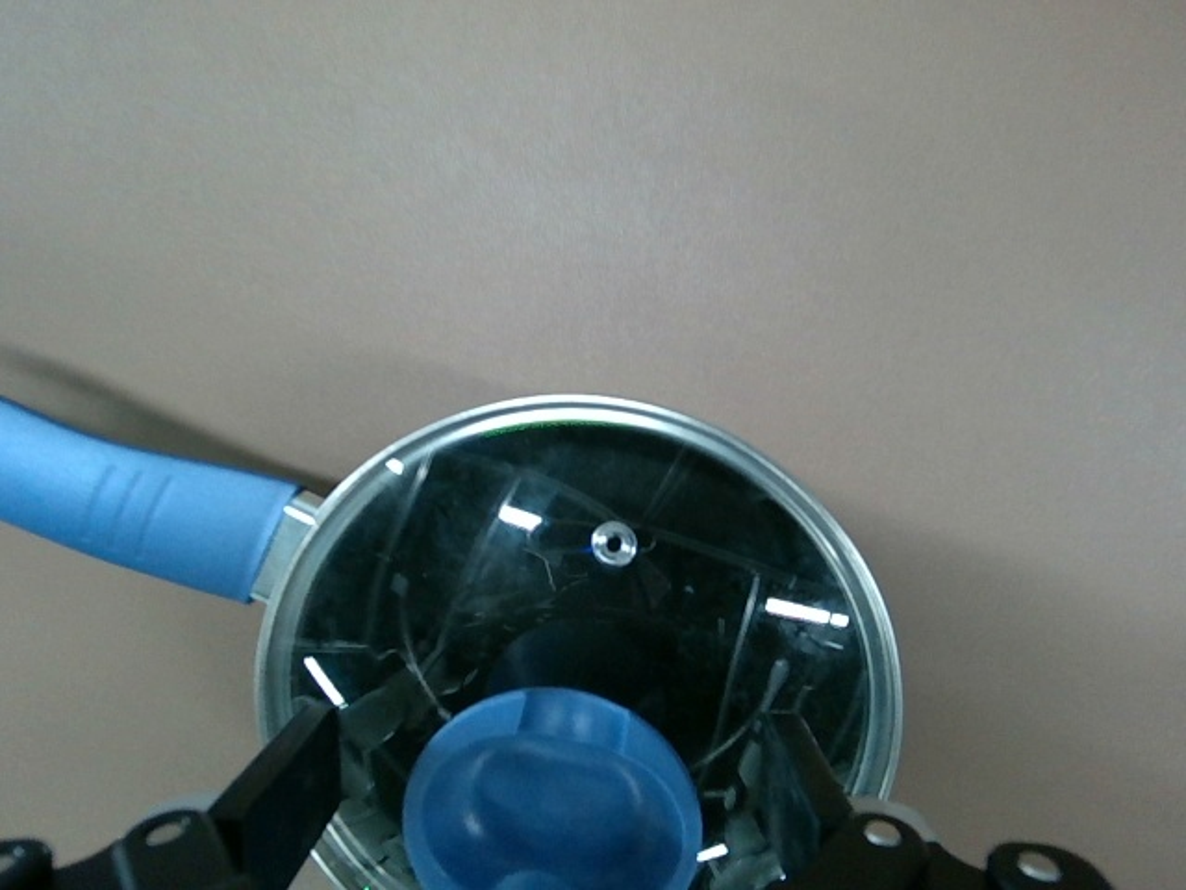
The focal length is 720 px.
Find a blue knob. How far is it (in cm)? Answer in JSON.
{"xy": [551, 788], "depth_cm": 13.8}
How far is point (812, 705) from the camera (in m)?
0.188
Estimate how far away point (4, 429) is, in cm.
18.8
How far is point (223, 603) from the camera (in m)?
0.289
